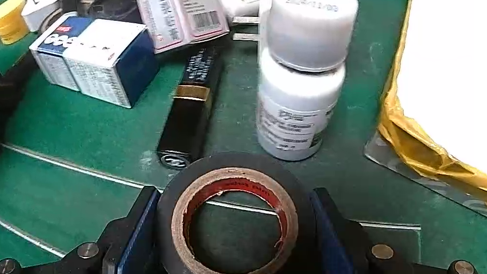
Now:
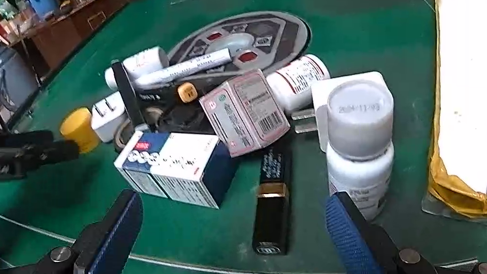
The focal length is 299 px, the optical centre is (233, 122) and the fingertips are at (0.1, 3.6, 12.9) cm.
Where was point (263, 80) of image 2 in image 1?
out of view
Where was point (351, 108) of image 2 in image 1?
[301, 2]
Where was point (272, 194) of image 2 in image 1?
[192, 97]
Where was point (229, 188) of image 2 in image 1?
[146, 88]
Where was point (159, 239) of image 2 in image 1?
[56, 135]
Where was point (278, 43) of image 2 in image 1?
out of view
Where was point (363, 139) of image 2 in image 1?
[309, 41]
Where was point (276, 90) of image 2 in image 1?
out of view
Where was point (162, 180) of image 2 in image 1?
[74, 66]
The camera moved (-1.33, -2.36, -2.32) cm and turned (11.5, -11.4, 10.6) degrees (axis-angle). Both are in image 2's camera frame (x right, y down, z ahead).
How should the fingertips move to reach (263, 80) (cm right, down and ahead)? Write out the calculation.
Match in image 1: out of view, so can't triangulate
Estimated depth ~ 19.9 cm
Right of the camera = (x - centre x) * depth / focal length = (263 - 233) * 19.9 / 299 = 2.0 cm
Down from the camera = (y - centre y) * depth / focal length = (80 - 122) * 19.9 / 299 = -2.8 cm
From the fingertips = (right, down, depth) - fingertips = (2.0, -2.8, 19.9) - (0.1, 3.6, 12.9) = (1.9, -6.4, 7.0) cm
Between the fingers? no
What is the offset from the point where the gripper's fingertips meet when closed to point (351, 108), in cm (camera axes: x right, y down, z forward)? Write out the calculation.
Match in image 1: (301, 2)
Lens distortion: too large to triangulate
Estimated depth ~ 11.2 cm
Right of the camera ~ 4.7 cm
Down from the camera ~ -0.5 cm
From the fingertips = (right, down, depth) - fingertips = (4.7, -0.5, 11.2) - (0.1, 3.6, 12.9) = (4.6, -4.1, -1.7) cm
Between the fingers? no
